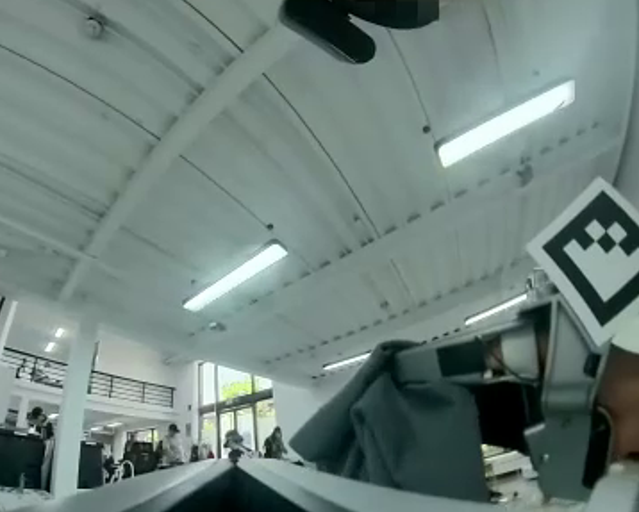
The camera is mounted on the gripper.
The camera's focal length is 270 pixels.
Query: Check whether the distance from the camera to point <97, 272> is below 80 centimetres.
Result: No
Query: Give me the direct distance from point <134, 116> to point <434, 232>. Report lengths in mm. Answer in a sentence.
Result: Between point <134, 116> and point <434, 232>, the distance is 2435 millimetres.
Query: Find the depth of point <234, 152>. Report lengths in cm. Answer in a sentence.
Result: The depth of point <234, 152> is 169.8 centimetres.
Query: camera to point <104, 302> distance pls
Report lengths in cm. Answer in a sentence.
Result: The range from the camera to point <104, 302> is 232.0 centimetres.
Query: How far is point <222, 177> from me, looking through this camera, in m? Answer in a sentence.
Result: Point <222, 177> appears at a camera distance of 1.796 metres.
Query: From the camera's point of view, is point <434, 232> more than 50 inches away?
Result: Yes
